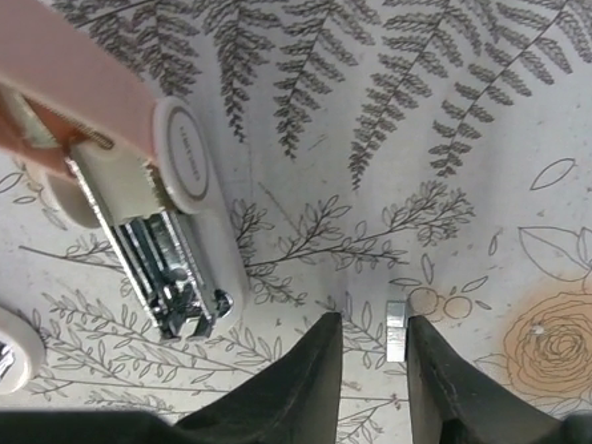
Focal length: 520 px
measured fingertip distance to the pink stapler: 0.101 metres
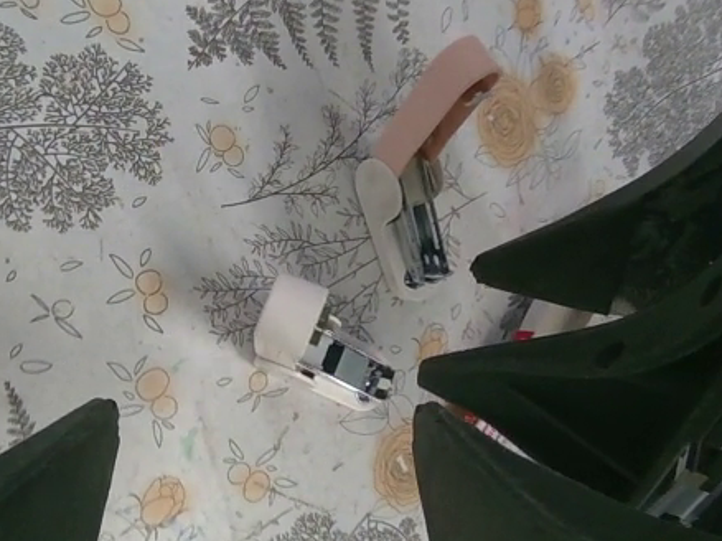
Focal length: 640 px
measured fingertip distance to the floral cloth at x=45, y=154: 0.122 metres
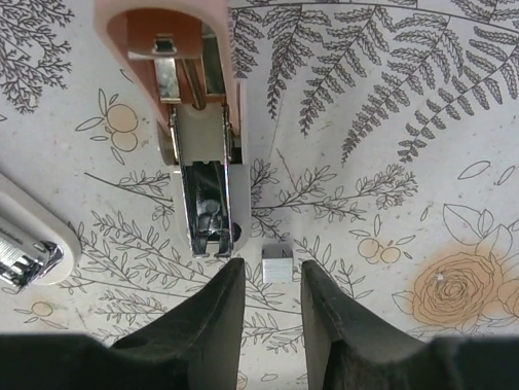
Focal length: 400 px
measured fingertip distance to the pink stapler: 0.100 metres
